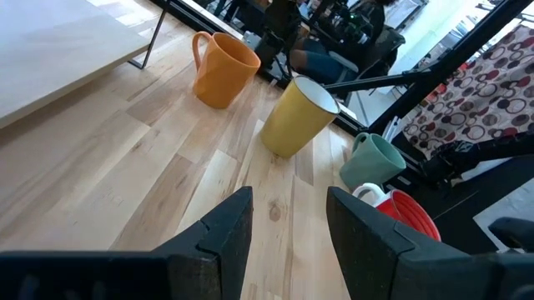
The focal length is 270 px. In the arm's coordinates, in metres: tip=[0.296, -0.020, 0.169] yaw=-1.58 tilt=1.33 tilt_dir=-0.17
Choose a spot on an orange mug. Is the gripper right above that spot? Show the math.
Orange mug: at (229, 65)
Spot straight below the gripper: below the image
Gap right in the image ≈ -0.030 m
Gap up in the image ≈ 0.329 m
Image right, in the arm's axes = (cos(yaw), sin(yaw)) = (cos(-1.58), sin(-1.58)) = (-0.009, -1.000)
Image up, in the arm's axes = (-sin(yaw), cos(yaw)) = (1.000, -0.009)
Move = gap right · image right + gap up · image up = -0.030 · (-0.009, -1.000) + 0.329 · (1.000, -0.009) = (0.329, 0.027) m
New position = tip + move = (0.296, -0.020) + (0.329, 0.027) = (0.625, 0.007) m
Length of the move = √(0.329² + 0.027²) = 0.330 m
Lined up (within 0.02 m)? 0.330 ≥ 0.02, so no
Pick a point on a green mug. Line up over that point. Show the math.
Green mug: at (377, 162)
Spot straight below the gripper: below the image
Gap right in the image ≈ 0.278 m
Gap up in the image ≈ 0.305 m
Image right, in the arm's axes = (cos(yaw), sin(yaw)) = (cos(-1.58), sin(-1.58)) = (-0.009, -1.000)
Image up, in the arm's axes = (-sin(yaw), cos(yaw)) = (1.000, -0.009)
Move = gap right · image right + gap up · image up = 0.278 · (-0.009, -1.000) + 0.305 · (1.000, -0.009) = (0.302, -0.281) m
New position = tip + move = (0.296, -0.020) + (0.302, -0.281) = (0.598, -0.301) m
Length of the move = √(0.302² + (-0.281)²) = 0.413 m
Already lined up (within 0.02 m)? 0.413 ≥ 0.02, so no
